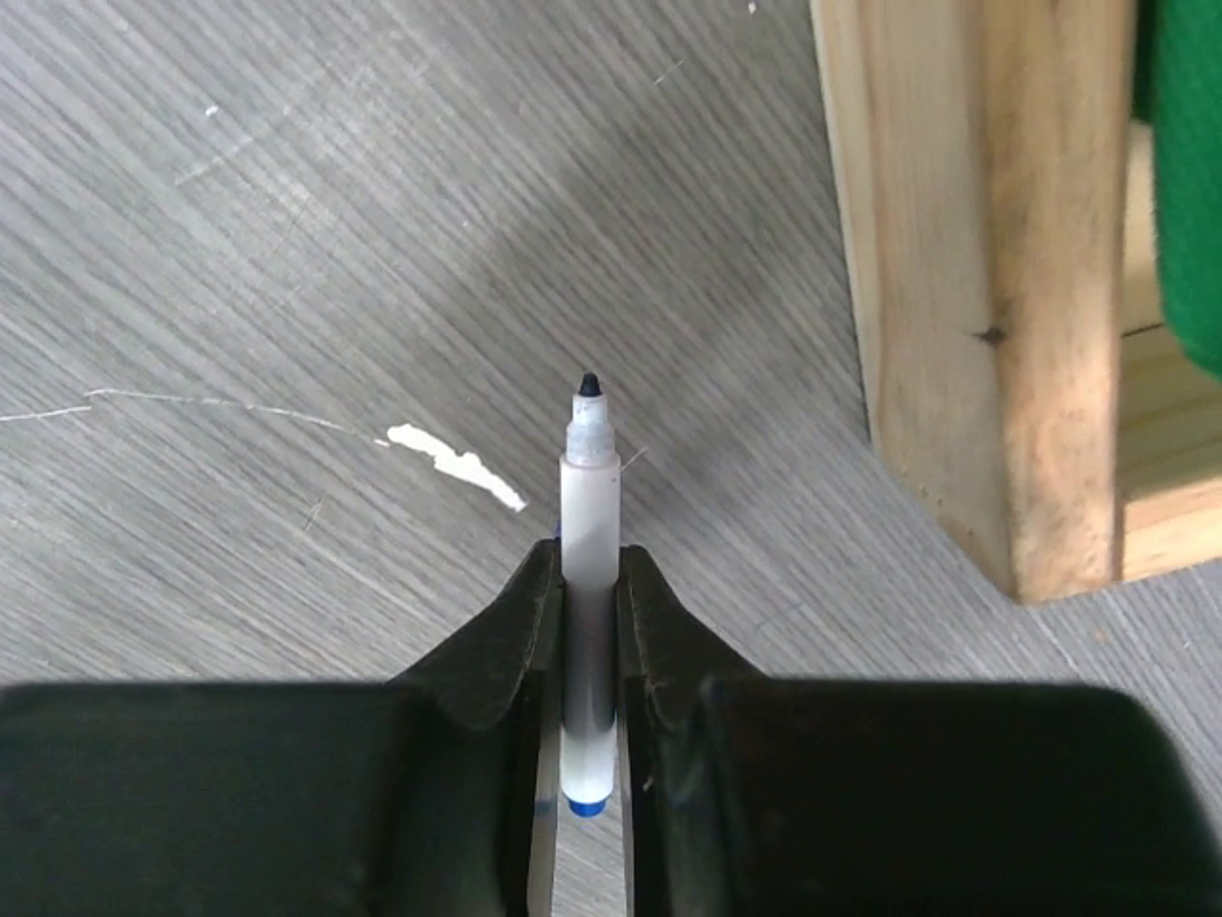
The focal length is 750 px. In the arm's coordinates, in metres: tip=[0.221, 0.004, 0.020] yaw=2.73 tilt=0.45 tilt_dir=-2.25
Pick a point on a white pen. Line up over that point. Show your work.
White pen: pixel (592, 459)
Spot straight below the gripper: (583, 525)
Error right in the image ≈ -0.001 m
Error up in the image ≈ 0.030 m
Image right, in the arm's axes = (cos(yaw), sin(yaw)) = (cos(2.73), sin(2.73)) = (-0.916, 0.400)
Image up, in the arm's axes = (-sin(yaw), cos(yaw)) = (-0.400, -0.916)
Move = error right · image right + error up · image up = -0.001 · (-0.916, 0.400) + 0.030 · (-0.400, -0.916) = (-0.011, -0.028) m
New position = tip + move = (0.221, 0.004) + (-0.011, -0.028) = (0.210, -0.024) m
Length of the move = √((-0.011)² + (-0.028)²) = 0.030 m
Lined up already (within 0.02 m)? 0.030 ≥ 0.02, so no
